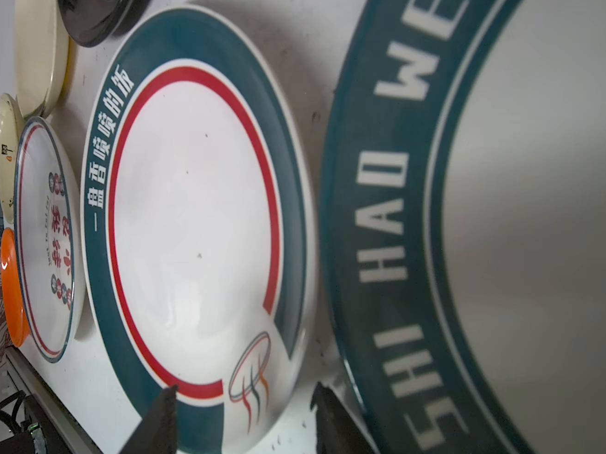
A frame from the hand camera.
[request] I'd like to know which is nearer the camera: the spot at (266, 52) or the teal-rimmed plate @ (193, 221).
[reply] The spot at (266, 52).
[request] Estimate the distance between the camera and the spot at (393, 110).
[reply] Roughly 7.7 centimetres.
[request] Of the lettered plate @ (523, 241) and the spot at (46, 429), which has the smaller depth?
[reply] The lettered plate @ (523, 241).
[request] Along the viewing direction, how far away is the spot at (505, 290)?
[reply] Roughly 7.6 centimetres.
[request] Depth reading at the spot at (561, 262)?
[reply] Roughly 7.1 centimetres.
